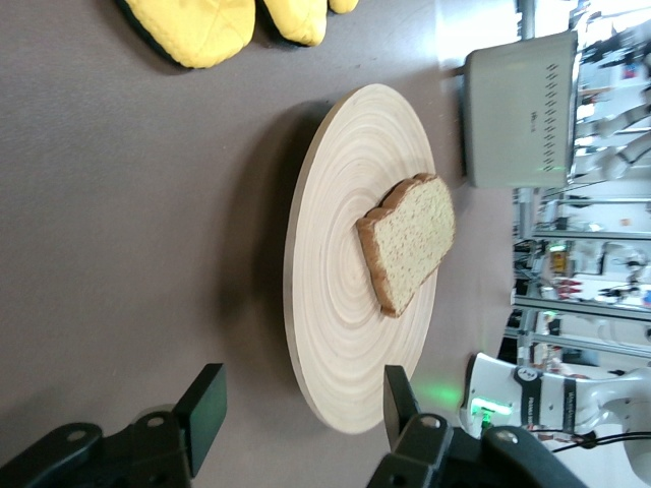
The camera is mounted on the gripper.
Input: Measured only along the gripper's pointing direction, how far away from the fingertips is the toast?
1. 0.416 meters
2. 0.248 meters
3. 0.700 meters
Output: 2.
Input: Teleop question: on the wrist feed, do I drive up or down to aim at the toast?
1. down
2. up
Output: 2.
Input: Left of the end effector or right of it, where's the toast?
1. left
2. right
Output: 2.
